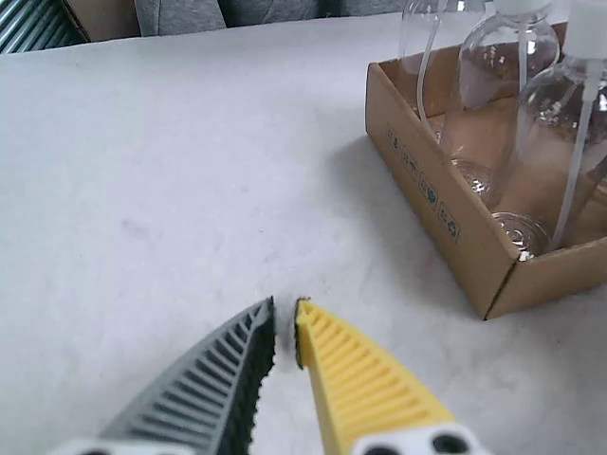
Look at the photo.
Q1. Tell me how far it is between the spot at pixel (161, 130) and the spot at pixel (422, 321).
A) 267 millimeters
B) 379 millimeters
A1. A

Q2. Need the farther of the spot at pixel (422, 321) and the spot at pixel (161, 130) from the camera.
A) the spot at pixel (422, 321)
B) the spot at pixel (161, 130)
A2. B

Q3. Distance between the spot at pixel (45, 252) and the spot at pixel (247, 208) please
A) 135 millimeters
B) 74 millimeters
C) 248 millimeters
A3. A

Q4. Along the viewing direction, how far away is the spot at pixel (574, 325)?
A) 130 millimeters
B) 43 millimeters
C) 225 millimeters
D) 75 millimeters
A4. C

Q5. So how far is the spot at pixel (82, 392) from the spot at pixel (574, 325)?
A) 140 millimeters
B) 257 millimeters
A5. B

Q6. depth check: the spot at pixel (82, 392) beyond the spot at pixel (247, 208)?
A) No
B) Yes
A6. A

Q7. what is distance of the spot at pixel (45, 252) to the camera
A) 464 millimeters
B) 285 millimeters
A7. B

Q8. How far away from the viewer does the spot at pixel (309, 256) sit?
A) 267 millimeters
B) 553 millimeters
A8. A

